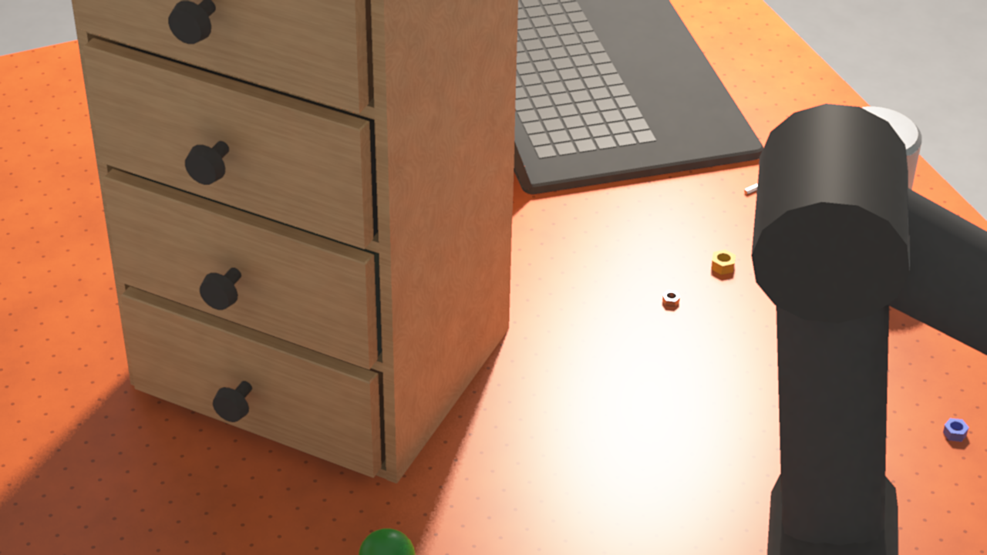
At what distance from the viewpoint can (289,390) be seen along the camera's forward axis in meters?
1.346

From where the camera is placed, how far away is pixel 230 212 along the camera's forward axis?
126.9cm

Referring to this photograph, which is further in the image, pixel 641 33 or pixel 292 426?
pixel 641 33

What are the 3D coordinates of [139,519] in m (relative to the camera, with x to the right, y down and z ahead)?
(-0.258, 0.176, 1.343)

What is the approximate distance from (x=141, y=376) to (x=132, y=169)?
0.206 meters

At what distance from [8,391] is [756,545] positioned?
0.589 meters

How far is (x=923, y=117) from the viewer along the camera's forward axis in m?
3.007

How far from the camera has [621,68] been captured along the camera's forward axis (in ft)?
5.831

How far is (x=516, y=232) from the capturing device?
5.256 ft

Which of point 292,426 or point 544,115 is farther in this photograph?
point 544,115

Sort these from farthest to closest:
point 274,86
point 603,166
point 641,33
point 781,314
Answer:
point 641,33, point 603,166, point 274,86, point 781,314

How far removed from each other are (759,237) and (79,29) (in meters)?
0.542

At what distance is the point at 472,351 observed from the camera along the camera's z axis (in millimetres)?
1440

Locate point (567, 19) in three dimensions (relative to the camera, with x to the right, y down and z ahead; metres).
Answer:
(0.074, -0.257, 1.842)

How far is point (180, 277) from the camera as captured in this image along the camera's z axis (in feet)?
4.346

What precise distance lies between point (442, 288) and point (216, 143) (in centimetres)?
21.2

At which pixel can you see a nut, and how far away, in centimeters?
(671, 295), 153.7 centimeters

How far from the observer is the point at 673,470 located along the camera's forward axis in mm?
1388
